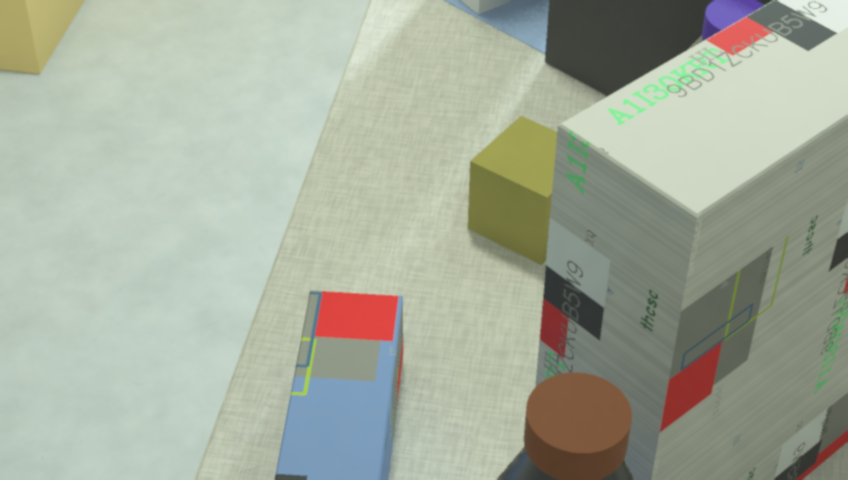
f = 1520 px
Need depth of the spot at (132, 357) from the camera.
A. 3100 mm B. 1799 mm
B
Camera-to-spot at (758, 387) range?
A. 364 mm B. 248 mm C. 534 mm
C
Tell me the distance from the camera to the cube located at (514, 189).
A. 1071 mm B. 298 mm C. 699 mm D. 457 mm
C
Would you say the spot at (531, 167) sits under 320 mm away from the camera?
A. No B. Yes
A
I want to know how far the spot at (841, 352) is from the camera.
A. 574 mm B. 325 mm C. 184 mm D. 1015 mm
A
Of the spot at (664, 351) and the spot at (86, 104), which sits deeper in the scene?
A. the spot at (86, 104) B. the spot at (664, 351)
A
